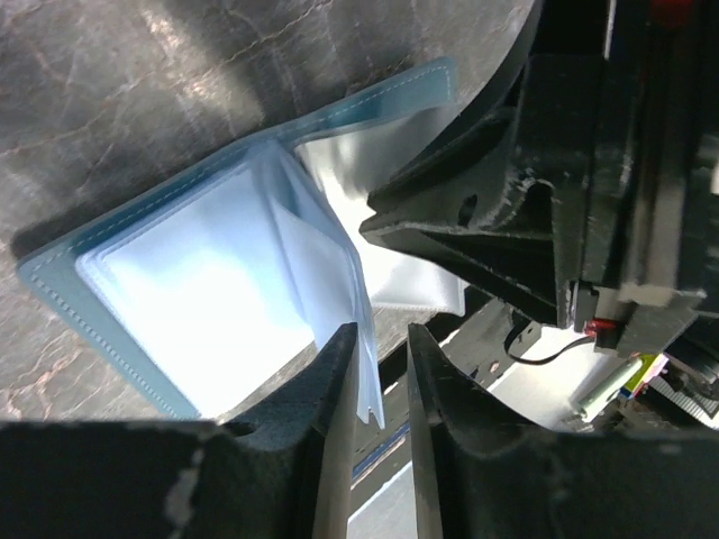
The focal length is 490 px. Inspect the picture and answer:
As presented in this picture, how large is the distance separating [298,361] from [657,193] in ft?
0.627

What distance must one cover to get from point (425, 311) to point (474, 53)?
5.79 inches

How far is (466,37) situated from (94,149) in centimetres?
14.4

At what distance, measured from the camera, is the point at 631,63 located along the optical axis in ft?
0.230

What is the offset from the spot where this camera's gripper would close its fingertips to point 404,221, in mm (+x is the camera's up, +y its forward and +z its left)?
(34, 4, -7)

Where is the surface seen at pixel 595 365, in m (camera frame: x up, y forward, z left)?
(-0.124, 0.607, -0.305)

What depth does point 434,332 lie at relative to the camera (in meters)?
0.315

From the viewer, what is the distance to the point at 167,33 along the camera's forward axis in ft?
0.441

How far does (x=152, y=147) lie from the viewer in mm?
148

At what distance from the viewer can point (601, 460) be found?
3.1 centimetres

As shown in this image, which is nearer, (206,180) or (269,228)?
(206,180)

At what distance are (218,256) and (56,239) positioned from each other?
0.049 metres

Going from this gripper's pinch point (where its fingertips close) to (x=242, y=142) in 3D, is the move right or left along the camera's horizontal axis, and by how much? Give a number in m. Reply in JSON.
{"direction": "left", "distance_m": 0.046}

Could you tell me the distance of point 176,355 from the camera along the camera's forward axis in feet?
0.613

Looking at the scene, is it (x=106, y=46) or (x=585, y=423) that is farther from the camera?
(x=585, y=423)

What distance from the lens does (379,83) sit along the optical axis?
0.600 ft

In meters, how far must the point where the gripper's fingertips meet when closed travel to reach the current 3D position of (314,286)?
0.050

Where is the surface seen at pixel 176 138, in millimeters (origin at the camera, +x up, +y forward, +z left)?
(40, 151, 55)

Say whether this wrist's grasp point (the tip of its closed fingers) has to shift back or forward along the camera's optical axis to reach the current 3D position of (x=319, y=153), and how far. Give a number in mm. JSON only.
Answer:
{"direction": "forward", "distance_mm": 32}

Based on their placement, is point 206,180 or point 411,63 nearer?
point 206,180

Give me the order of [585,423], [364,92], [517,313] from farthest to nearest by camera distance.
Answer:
[585,423] → [517,313] → [364,92]

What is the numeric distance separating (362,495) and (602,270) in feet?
1.075

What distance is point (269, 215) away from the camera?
17.9 centimetres

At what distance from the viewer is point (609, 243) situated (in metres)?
0.088

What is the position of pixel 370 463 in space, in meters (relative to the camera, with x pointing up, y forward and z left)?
(-0.140, 0.351, -0.008)

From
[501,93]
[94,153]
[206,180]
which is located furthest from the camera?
[206,180]

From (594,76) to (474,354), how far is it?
1.011ft
